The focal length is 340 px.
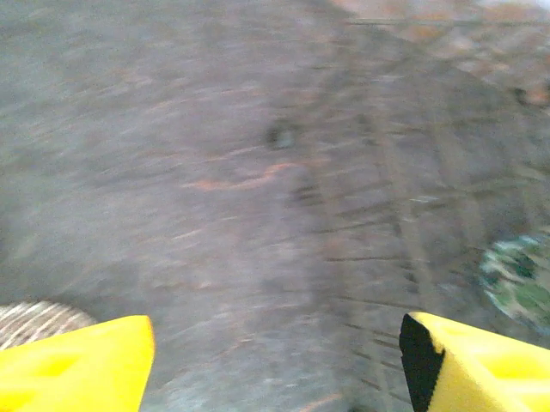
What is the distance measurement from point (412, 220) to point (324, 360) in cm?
22.2

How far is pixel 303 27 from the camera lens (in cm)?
44.7

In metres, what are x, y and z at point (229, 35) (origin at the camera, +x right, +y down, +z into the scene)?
(-0.049, -0.204, 0.399)

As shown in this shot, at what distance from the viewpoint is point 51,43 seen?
0.32 meters

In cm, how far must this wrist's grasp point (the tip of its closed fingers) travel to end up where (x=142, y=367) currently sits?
3.7

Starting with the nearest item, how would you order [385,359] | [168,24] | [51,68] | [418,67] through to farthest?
[51,68], [168,24], [385,359], [418,67]

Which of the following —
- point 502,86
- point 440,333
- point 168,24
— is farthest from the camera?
point 502,86

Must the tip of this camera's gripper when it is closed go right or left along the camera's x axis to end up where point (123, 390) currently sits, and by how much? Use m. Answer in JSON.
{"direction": "left", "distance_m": 0.036}

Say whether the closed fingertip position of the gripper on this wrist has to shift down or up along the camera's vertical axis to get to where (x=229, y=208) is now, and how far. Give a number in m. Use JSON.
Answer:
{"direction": "up", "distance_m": 0.033}

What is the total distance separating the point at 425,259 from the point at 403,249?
0.134ft

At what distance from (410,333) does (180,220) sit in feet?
0.93

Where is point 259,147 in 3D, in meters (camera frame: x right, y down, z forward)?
(-0.014, -0.068, 0.389)

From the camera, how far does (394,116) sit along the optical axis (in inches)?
19.08

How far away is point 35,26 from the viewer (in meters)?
0.32

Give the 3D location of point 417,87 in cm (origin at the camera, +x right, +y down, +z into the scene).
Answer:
(22.5, -18.3, 51.6)

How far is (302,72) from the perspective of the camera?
433 mm

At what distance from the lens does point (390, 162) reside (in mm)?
466

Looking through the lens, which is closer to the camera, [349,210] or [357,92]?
[349,210]

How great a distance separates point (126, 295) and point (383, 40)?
19.29 inches

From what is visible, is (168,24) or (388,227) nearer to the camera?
(168,24)

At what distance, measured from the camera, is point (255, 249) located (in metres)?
0.36

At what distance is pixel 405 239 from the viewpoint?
0.45 metres

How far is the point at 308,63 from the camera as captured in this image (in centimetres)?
43.9

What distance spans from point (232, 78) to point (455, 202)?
1.214ft

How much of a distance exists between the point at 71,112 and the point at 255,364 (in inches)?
11.97

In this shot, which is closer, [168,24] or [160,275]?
[160,275]

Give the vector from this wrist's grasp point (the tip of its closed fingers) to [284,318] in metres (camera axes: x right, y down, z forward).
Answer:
(0.013, 0.085, 0.270)
